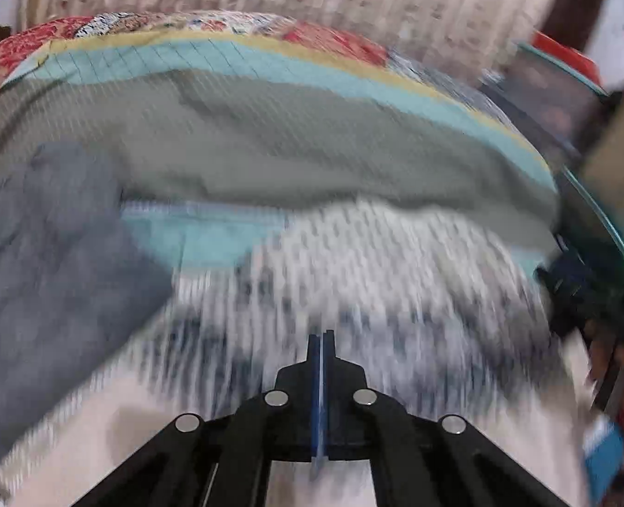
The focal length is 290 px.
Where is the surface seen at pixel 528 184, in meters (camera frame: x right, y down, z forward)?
(0.523, -0.177, 0.529)

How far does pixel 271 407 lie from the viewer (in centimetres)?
7.9

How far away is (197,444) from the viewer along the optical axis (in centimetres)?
6.2

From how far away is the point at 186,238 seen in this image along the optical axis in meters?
0.320

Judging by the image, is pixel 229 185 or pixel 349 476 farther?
pixel 229 185

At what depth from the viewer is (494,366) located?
0.895 ft

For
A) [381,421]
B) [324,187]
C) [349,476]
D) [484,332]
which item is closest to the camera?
[381,421]

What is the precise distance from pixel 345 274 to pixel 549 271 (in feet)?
1.538

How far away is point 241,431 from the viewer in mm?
67

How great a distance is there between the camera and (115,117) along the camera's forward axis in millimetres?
328

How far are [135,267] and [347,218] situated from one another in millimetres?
264

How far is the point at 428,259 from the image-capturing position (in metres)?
0.364

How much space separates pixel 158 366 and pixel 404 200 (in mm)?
420

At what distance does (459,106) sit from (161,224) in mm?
580

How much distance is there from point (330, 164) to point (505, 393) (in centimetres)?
40.3

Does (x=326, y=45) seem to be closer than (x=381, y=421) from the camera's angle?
No

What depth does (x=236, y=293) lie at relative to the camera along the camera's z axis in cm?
28.4

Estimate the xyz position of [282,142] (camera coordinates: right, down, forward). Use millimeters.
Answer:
(-45, -166, 398)

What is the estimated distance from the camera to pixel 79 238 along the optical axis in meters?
0.209

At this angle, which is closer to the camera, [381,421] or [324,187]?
[381,421]

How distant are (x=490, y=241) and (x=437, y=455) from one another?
435mm

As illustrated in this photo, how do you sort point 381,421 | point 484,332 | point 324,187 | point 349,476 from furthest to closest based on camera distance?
point 324,187
point 484,332
point 349,476
point 381,421

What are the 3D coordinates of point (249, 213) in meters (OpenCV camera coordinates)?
(-0.082, -0.053, 0.367)
